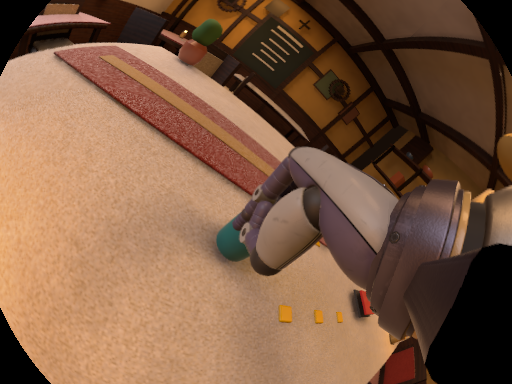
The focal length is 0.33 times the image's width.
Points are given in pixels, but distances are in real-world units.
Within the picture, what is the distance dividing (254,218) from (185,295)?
158 millimetres

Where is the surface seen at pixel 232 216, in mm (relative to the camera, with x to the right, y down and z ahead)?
(-49, 52, 351)

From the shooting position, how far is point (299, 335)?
0.253 m

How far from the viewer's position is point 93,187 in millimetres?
167

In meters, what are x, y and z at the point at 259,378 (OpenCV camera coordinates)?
(0.005, 0.290, 0.147)

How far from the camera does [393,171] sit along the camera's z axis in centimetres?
301.2

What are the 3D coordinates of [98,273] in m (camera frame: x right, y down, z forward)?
(-0.184, 0.095, 0.120)

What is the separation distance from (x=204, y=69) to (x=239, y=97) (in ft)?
6.660

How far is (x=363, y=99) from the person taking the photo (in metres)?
3.137

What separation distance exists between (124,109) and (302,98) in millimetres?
3971

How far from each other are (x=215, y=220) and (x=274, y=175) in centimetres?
20.3

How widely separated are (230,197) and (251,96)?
374.5cm

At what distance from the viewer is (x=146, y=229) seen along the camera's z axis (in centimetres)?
20.4

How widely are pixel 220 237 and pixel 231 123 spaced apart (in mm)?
522

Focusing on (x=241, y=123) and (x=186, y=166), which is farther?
(x=241, y=123)

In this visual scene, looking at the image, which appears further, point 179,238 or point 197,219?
point 197,219

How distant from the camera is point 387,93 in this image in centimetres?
275.0

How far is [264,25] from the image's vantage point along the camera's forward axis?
2.309 m

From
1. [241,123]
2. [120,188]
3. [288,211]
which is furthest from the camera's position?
[241,123]

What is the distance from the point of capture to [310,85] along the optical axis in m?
3.211

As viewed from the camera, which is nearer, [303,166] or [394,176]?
[303,166]

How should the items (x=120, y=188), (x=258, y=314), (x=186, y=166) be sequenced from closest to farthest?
(x=120, y=188) < (x=258, y=314) < (x=186, y=166)

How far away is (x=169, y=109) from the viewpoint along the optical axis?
39.7cm
